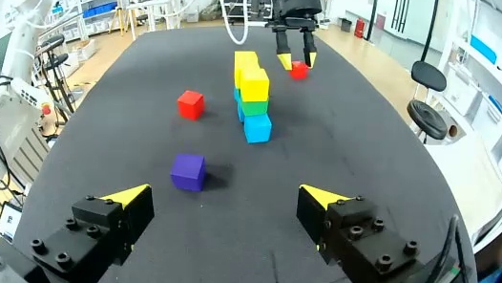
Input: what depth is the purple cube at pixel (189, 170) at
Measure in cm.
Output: 20.0 cm
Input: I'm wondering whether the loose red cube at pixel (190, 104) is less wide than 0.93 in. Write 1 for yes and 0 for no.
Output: 0
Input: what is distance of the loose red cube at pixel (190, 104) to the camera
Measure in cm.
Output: 28.8 cm
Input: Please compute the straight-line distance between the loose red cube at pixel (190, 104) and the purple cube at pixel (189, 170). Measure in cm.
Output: 11.6 cm
